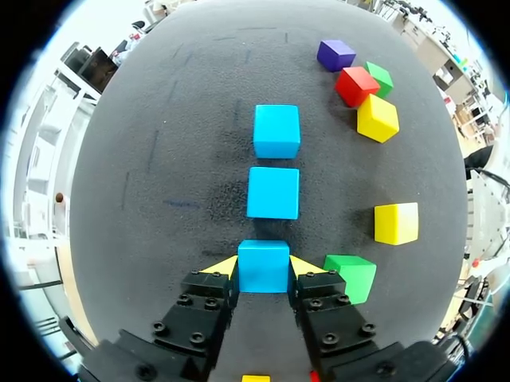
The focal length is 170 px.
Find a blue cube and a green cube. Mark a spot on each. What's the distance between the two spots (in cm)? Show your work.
Blue cube: pixel (276, 135), depth ≈ 10.2 cm
Green cube: pixel (355, 270), depth ≈ 9.0 cm
Difference in the image plane ≈ 10.1 cm
Depth difference = 10.2 - 9.0 = 1.2 cm
Straight-line distance = √(difference in the image plane² + depth difference²) = √(10.1² + 1.2²) = 10.2 cm
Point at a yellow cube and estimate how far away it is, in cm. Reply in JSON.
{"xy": [378, 117], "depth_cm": 10.2}
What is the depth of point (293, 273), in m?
0.084
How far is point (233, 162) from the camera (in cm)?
13.2
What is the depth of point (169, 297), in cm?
11.8
